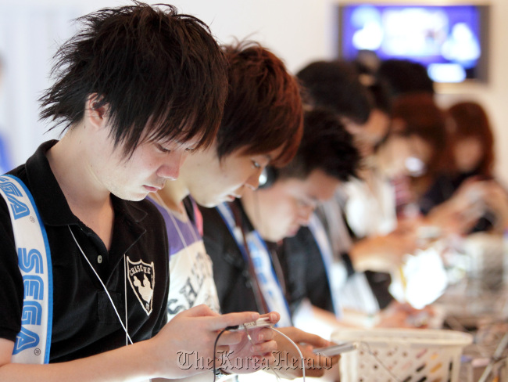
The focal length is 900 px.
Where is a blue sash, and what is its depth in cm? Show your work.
Pixel: (259, 265)
Opposite edges: (224, 203), (291, 325)
Apparent span = √((291 - 224)² + (325 - 203)²) = 139 px
True span ≈ 30.5 cm
Depth = focal length × true span / apparent span = 900 × 30.5 / 139 = 197.5 cm
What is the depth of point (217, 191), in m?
1.631
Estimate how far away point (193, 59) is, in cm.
128.2
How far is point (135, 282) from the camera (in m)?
1.355
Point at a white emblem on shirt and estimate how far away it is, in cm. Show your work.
Pixel: (143, 285)
Opposite edges: (137, 261), (149, 314)
Apparent span = √((149 - 137)² + (314 - 261)²) = 54 px
True span ≈ 8.2 cm
Depth = focal length × true span / apparent span = 900 × 8.2 / 54 = 136.7 cm
